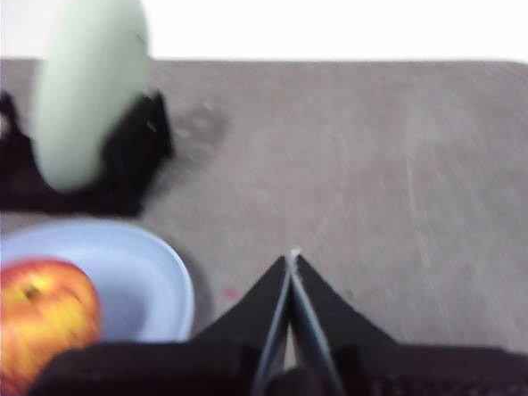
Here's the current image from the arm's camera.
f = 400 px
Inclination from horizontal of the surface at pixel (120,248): 50 deg
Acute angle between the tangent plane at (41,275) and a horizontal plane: 7 deg
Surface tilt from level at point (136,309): 1 deg
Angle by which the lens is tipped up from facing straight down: 52 deg
